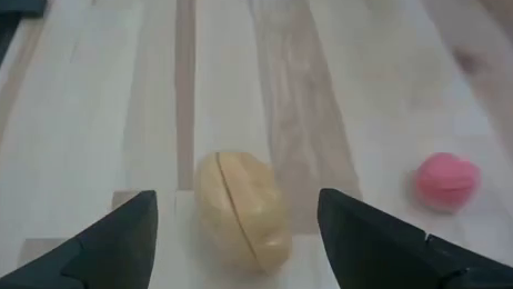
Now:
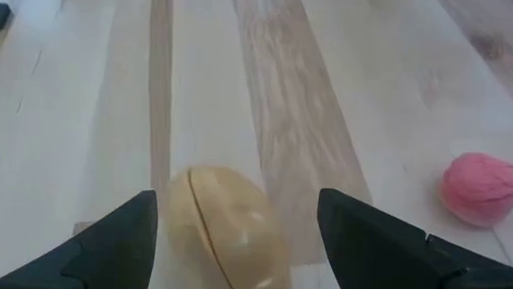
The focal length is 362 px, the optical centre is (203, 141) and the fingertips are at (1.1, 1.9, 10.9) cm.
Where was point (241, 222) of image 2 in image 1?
[257, 196]
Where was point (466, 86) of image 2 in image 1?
[444, 95]
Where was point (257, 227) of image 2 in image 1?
[269, 201]
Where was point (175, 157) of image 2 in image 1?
[199, 142]
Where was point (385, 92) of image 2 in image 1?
[377, 97]
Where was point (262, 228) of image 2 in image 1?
[272, 202]
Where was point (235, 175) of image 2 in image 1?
[254, 159]
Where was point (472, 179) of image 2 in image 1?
[441, 175]
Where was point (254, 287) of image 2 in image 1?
[266, 244]
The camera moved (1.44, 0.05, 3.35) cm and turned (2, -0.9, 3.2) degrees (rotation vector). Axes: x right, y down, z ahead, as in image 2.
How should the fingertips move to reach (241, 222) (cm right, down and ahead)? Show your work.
In image 1: (257, 196)
Lens distortion: small
With the camera's turn undone = (257, 196) rotated by (-2, 0.9, -3.2) degrees = (267, 206)
Disparity in x = 267 - 241 = 26 px
Pixels from centre = 267 - 203 = 64 px
Depth = (focal length * move right - pixels from centre * move ahead) / disparity = (362 * 1.44 - 64 * 3.35) / 26 = (521.28 - 214.4) / 26 = 306.88 / 26 = 11.8 cm
Right of the camera = (x - centre x) * depth / focal length = (241 - 203) * 11.8 / 362 = 1.2 cm
Down from the camera = (y - centre y) * depth / focal length = (222 - 141) * 11.8 / 362 = 2.6 cm
Offset = (right, down, depth) - fingertips = (1.2, 2.6, 11.8) - (1.1, 1.9, 10.9) = (0.1, 0.7, 0.9) cm
Would closing now pinch that exact spot? maybe
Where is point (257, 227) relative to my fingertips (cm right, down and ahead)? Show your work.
In image 1: (269, 201)
Lens distortion: small
With the camera's turn undone = (269, 201) rotated by (-2, 0.9, -3.2) degrees = (279, 210)
Disparity in x = 279 - 257 = 22 px
Pixels from centre = 279 - 203 = 76 px
Depth = (focal length * move right - pixels from centre * move ahead) / disparity = (362 * 1.44 - 76 * 3.35) / 22 = (521.28 - 254.6) / 22 = 266.68 / 22 = 12.1 cm
Right of the camera = (x - centre x) * depth / focal length = (257 - 203) * 12.1 / 362 = 1.8 cm
Down from the camera = (y - centre y) * depth / focal length = (227 - 141) * 12.1 / 362 = 2.9 cm
Offset = (right, down, depth) - fingertips = (1.8, 2.9, 12.1) - (1.1, 1.9, 10.9) = (0.7, 1.0, 1.2) cm
Would closing now pinch that exact spot? maybe
